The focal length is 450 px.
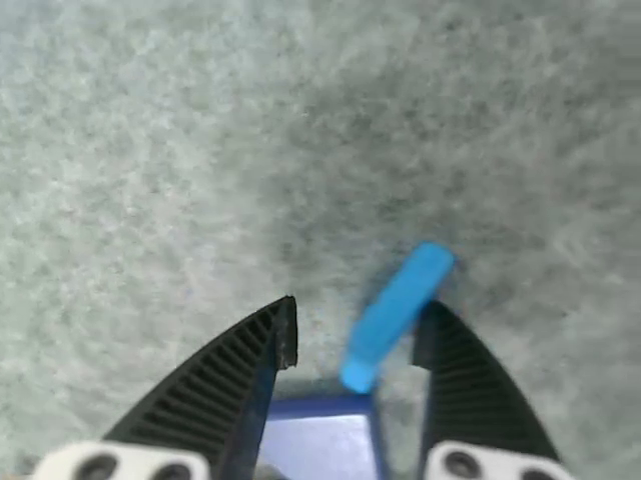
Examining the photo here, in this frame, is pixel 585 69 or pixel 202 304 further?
pixel 202 304

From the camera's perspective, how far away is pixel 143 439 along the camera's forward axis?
8.0 centimetres

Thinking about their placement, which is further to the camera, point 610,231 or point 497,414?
point 610,231

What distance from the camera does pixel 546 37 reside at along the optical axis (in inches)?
4.02

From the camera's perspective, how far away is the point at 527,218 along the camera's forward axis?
111 mm

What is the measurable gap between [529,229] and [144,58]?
110 mm

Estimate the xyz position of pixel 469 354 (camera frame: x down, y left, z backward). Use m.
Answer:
(0.026, -0.031, -0.102)

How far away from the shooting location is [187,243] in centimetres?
13.1

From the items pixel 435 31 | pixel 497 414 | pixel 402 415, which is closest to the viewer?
pixel 497 414

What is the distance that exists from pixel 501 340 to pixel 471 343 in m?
0.019

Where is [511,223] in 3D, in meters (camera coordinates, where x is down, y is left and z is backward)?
(-0.004, -0.045, -0.112)

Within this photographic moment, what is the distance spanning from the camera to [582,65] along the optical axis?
102mm

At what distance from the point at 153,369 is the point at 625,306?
0.440 feet

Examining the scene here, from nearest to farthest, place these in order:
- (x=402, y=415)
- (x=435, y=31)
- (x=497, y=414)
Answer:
(x=497, y=414), (x=435, y=31), (x=402, y=415)

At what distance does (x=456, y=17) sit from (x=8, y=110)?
13.0 cm

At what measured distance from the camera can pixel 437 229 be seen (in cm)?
11.6

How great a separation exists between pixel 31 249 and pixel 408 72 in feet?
0.414

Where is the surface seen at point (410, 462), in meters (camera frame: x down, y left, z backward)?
(0.065, -0.023, -0.132)

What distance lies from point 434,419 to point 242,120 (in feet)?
0.282

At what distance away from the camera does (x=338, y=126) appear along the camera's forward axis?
116 mm

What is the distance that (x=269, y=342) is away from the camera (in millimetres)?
109

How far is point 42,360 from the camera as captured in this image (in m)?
0.152

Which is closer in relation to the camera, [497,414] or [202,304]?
[497,414]
